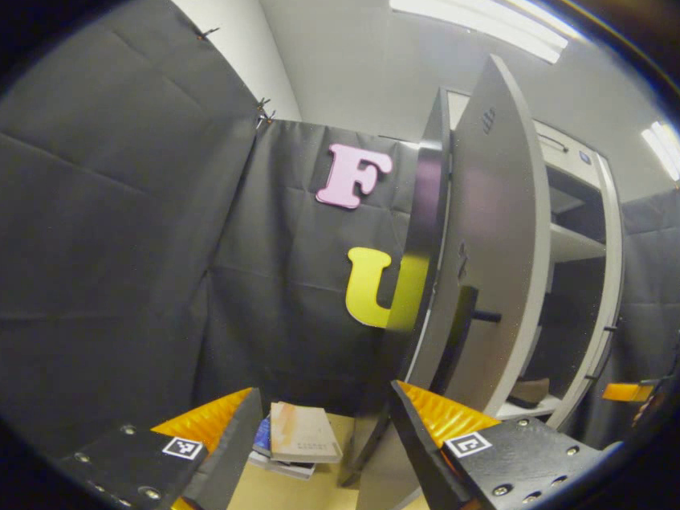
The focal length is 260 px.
hey which is further back, the point at [493, 198] or the point at [358, 144] point at [358, 144]
Is the point at [472, 170] at less than 20 centimetres from the camera? Answer yes or no. No
Need depth of the point at [322, 68] from the camera. Give it in centimetres. Leave out the unit. 197.5
hey which is further back, the point at [392, 173] or the point at [388, 97] point at [388, 97]
Let me know the depth of the point at [366, 163]. Give it in centimetres. Leave out the unit. 115.4
From the point at [322, 68], how far is the point at [388, 97]? Give it in centimetres. Leave out the unit. 77.2
